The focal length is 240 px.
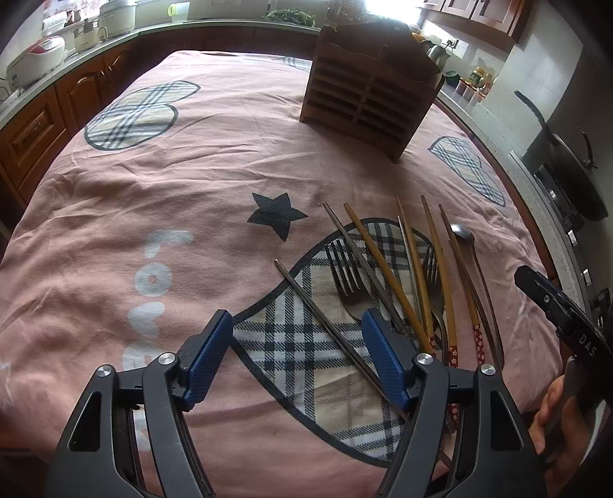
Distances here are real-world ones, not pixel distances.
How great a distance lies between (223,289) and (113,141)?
235 mm

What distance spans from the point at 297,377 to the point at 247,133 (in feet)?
0.781

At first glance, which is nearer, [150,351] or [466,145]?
[150,351]

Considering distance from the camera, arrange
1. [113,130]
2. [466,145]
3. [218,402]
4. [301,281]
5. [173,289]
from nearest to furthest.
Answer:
[218,402] < [173,289] < [301,281] < [113,130] < [466,145]

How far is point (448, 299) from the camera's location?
0.165 metres

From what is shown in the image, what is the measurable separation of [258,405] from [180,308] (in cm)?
7.5

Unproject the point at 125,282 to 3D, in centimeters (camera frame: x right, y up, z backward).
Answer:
(-11.7, -2.1, -13.2)

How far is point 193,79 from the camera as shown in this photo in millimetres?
309

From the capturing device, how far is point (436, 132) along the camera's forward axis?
15.74 inches

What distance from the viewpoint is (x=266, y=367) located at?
0.417 feet

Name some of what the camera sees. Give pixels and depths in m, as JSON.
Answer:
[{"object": "thin steel chopstick", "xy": [329, 329], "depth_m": 0.150}]

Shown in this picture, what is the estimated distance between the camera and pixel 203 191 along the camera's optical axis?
7.05 inches

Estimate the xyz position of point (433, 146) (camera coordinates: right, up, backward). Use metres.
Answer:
(0.254, 0.193, -0.349)

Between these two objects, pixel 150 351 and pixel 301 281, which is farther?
pixel 301 281

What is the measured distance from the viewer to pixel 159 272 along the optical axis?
142 millimetres

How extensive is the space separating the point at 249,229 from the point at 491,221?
35.0 centimetres

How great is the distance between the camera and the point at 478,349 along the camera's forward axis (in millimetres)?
158

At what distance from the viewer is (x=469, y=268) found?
0.679 ft
